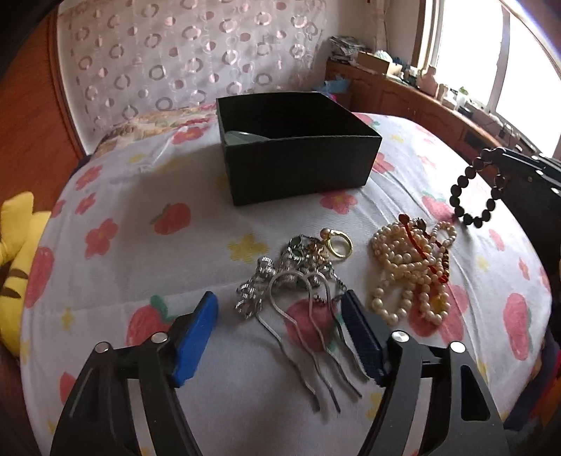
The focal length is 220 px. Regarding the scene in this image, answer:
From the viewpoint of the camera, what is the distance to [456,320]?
0.372 feet

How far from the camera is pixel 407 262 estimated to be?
0.438 feet

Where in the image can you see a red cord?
(416, 245)

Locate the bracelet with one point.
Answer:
(477, 189)

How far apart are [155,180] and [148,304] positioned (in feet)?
0.450

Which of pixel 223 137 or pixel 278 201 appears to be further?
pixel 278 201

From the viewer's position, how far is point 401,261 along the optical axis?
134mm

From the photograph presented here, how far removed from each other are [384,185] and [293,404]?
0.207 m

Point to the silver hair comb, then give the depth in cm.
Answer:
(302, 337), 11.3 cm

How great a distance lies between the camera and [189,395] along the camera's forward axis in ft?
0.286

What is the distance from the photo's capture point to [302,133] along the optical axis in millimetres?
243

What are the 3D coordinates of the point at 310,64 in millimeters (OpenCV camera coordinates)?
(285, -1666, 1545)

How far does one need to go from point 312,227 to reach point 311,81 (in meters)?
2.192

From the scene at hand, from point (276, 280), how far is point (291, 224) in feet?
0.170

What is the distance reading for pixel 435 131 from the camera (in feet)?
3.157

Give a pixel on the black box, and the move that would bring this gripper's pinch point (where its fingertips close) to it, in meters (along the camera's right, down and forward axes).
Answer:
[298, 165], offset (0.014, -0.089, 0.023)

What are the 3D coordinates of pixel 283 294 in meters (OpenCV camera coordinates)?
(0.002, 0.034, 0.128)

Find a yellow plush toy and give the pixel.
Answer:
(14, 267)

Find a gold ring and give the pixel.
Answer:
[338, 243]

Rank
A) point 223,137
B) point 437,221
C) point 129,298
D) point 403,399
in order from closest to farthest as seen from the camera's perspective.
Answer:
1. point 403,399
2. point 129,298
3. point 223,137
4. point 437,221

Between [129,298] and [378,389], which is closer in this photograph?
[378,389]

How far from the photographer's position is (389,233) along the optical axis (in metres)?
0.149

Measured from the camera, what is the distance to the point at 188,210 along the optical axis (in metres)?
0.168
